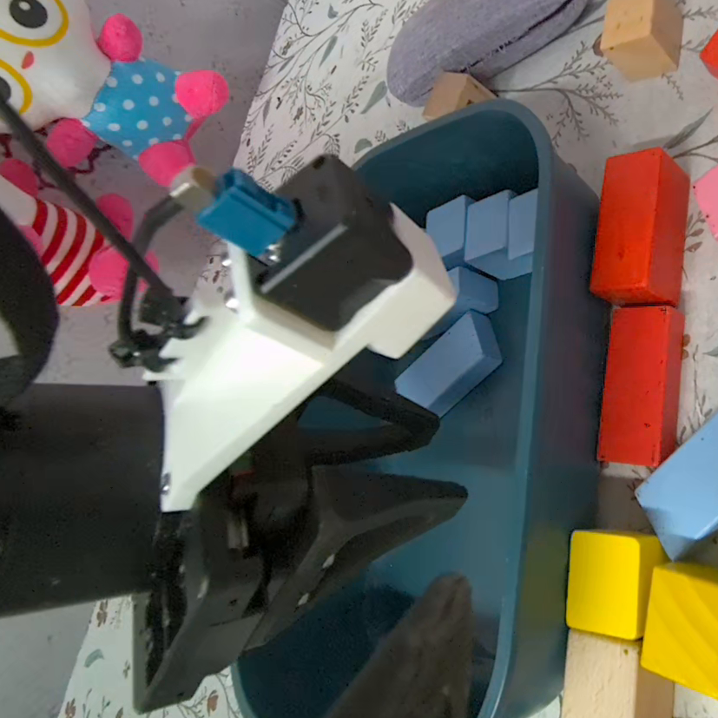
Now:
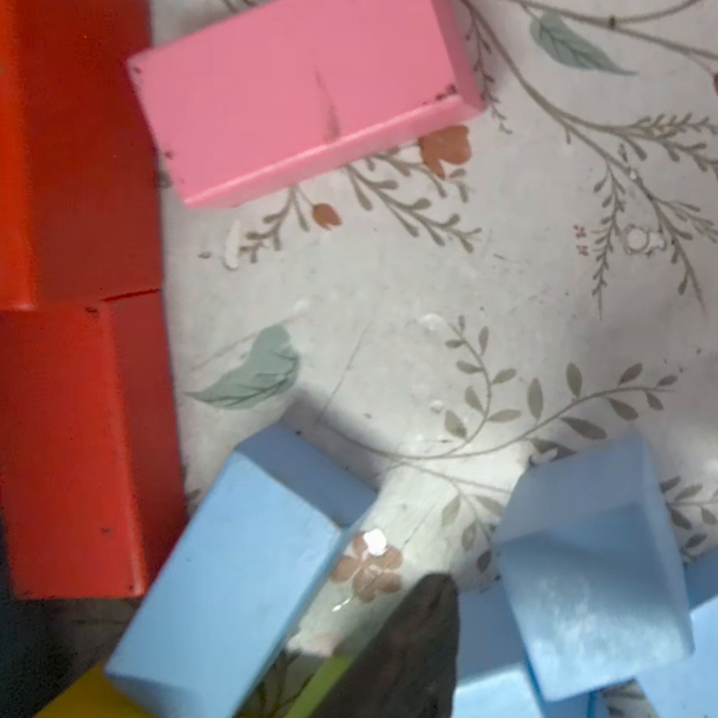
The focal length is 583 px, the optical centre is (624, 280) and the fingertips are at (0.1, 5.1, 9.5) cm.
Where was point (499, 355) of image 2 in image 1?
out of view
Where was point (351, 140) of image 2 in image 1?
out of view
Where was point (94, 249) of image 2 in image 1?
[667, 274]
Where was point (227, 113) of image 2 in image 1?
out of view
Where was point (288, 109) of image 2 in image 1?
out of view
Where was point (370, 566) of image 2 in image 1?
out of view
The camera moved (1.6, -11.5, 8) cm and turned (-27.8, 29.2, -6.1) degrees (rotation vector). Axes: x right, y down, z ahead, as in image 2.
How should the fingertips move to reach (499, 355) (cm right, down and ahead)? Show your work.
Same point in image 1: out of view, so can't triangulate
Estimated depth ~ 13.1 cm
Right of the camera = (x - centre x) * depth / focal length = (499 - 624) * 13.1 / 583 = -2.8 cm
Down from the camera = (y - centre y) * depth / focal length = (355 - 280) * 13.1 / 583 = 1.7 cm
From the fingertips = (right, down, depth) - fingertips = (-2.8, 1.7, 13.1) - (0.1, 5.1, 9.5) = (-2.9, -3.4, 3.6) cm
Between the fingers? no
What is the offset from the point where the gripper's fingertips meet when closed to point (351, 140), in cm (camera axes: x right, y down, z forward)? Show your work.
Same point in image 1: out of view, so can't triangulate
Estimated depth ~ 11.3 cm
Right of the camera ~ -5.3 cm
Down from the camera ~ -2.5 cm
From the fingertips = (right, down, depth) - fingertips = (-5.3, -2.5, 11.3) - (0.1, 5.1, 9.5) = (-5.4, -7.6, 1.8) cm
Between the fingers? no
